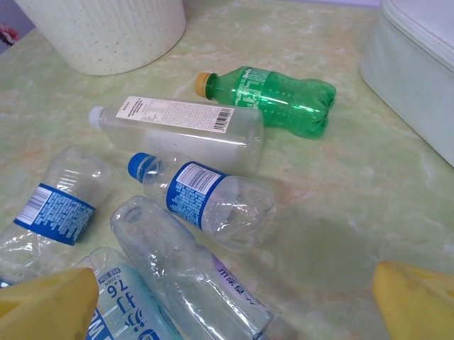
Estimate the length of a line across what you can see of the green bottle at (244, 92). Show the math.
True size ≈ 15.8 cm
Edges: (196, 80), (328, 113)
Size in the image = √((328 − 196)² + (113 − 80)²) = 136 px
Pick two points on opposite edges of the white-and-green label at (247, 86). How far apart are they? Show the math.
True size ≈ 2.6 cm
Edges: (238, 83), (261, 91)
Size in the image = √((261 − 238)² + (91 − 83)²) = 24 px
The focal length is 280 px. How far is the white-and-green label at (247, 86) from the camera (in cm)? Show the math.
Distance = focal length × true size / size in the image = 280 × 2.6 / 24 = 30.3 cm
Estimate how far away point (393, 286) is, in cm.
8.2
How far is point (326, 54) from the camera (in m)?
0.388
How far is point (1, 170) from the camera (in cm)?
35.6
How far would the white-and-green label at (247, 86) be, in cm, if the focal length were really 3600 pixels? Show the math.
Distance = focal length × true size / size in the image = 3600 × 2.6 / 24 = 390.0 cm
